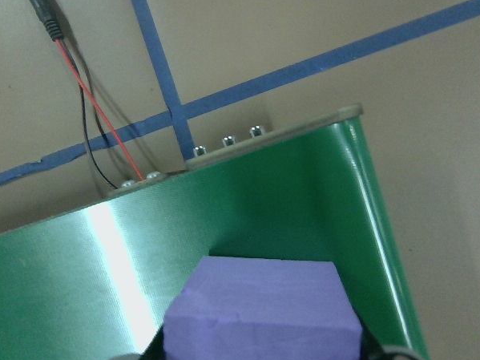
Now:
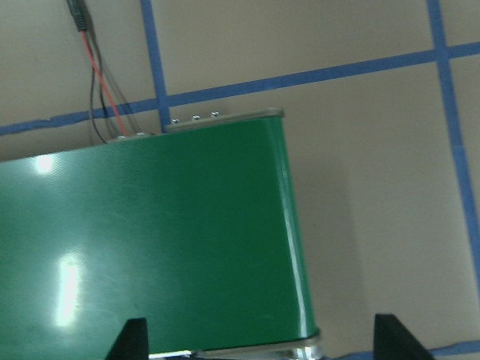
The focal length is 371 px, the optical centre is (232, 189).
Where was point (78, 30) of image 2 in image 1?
[53, 38]
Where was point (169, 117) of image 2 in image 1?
[190, 133]
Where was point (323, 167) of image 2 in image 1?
[416, 169]
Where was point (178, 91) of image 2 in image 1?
[195, 97]
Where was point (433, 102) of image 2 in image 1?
out of view
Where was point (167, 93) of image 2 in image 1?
[182, 101]
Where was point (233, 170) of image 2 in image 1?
[299, 211]
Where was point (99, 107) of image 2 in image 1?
[97, 134]
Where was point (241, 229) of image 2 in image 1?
hidden
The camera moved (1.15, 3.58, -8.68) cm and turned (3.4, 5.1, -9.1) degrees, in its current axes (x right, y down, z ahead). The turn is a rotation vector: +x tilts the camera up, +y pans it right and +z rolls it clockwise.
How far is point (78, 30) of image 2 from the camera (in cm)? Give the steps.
Same point in image 1: (53, 38)
Lens distortion: small
Without the rotation = (53, 38) rotated by (-3.4, -5.1, 9.1) degrees = (41, 28)
Disparity in x = 41 - 78 = -37 px
Pixels from centre = 41 - 232 = -191 px
Depth = (focal length × move right - pixels from centre × move ahead) / disparity = (371 × 1.15 - (-191) × (-8.68)) / (-37) = (426.65 - 1657.88) / (-37) = -1231.23 / (-37) = 33.3 cm
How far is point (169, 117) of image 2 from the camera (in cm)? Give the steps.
Same point in image 1: (190, 133)
Lens distortion: small
Without the rotation = (190, 133) rotated by (-3.4, -5.1, 9.1) degrees = (164, 146)
Disparity in y = 146 - 117 = 29 px
Pixels from centre = 146 - 189 = -43 px
Depth = (focal length × move down - pixels from centre × move ahead) / disparity = (371 × 3.58 - (-43) × (-8.68)) / 29 = (1328.18 - 373.24) / 29 = 954.94 / 29 = 32.9 cm
